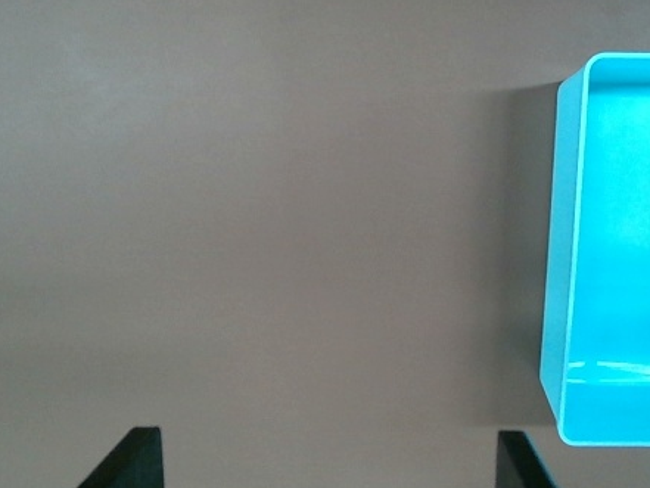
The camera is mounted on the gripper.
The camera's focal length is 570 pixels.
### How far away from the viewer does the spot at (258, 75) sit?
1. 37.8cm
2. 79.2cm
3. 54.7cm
3

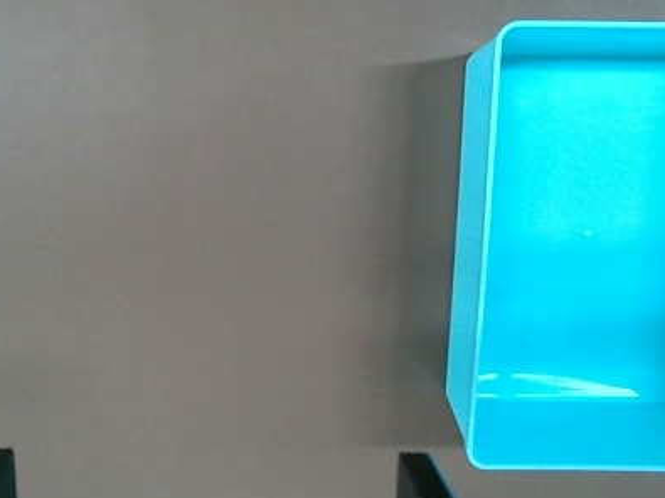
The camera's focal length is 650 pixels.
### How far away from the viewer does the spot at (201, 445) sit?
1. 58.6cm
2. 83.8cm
1

